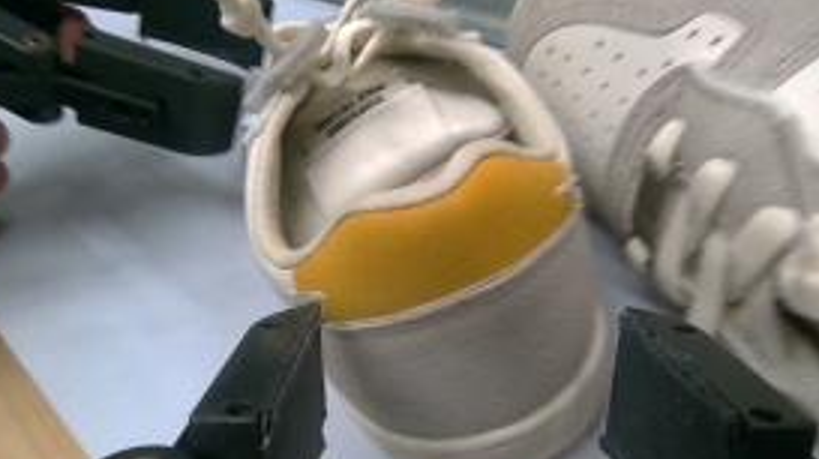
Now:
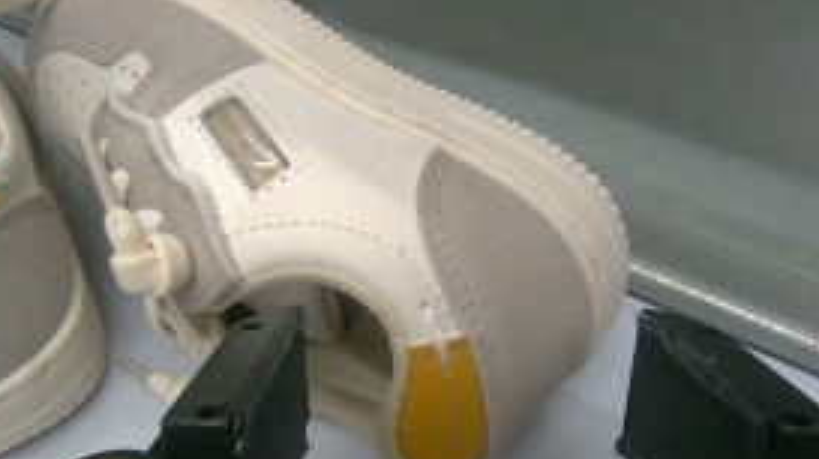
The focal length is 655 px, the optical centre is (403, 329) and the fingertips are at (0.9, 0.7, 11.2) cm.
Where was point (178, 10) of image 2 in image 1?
out of view
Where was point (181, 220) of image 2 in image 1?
out of view
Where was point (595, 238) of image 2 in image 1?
out of view
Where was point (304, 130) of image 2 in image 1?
out of view
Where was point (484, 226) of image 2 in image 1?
out of view
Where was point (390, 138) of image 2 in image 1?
out of view
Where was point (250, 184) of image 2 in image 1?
out of view
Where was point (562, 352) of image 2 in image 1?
out of view
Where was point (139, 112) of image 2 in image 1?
[741, 86]
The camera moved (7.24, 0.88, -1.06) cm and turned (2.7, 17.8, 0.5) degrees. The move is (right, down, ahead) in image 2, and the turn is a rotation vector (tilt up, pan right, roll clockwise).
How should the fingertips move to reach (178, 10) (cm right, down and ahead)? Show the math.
In image 1: out of view, so can't triangulate
Estimated depth ≈ 13.6 cm
Right of the camera = (x - centre x) × depth / focal length = (178 - 403) × 13.6 / 655 = -4.7 cm
Down from the camera = (y - centre y) × depth / focal length = (10 - 329) × 13.6 / 655 = -6.6 cm
From the fingertips = (right, down, depth) - fingertips = (-4.7, -6.6, 13.6) - (0.9, 0.7, 11.2) = (-5.6, -7.3, 2.4) cm
Between the fingers? no
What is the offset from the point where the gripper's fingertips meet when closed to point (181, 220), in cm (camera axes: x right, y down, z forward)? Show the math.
In image 1: out of view, so can't triangulate
Estimated depth ≈ 11.7 cm
Right of the camera = (x - centre x) × depth / focal length = (181 - 403) × 11.7 / 655 = -4.0 cm
Down from the camera = (y - centre y) × depth / focal length = (220 - 329) × 11.7 / 655 = -1.9 cm
From the fingertips = (right, down, depth) - fingertips = (-4.0, -1.9, 11.7) - (0.9, 0.7, 11.2) = (-4.9, -2.6, 0.5) cm
Between the fingers? no
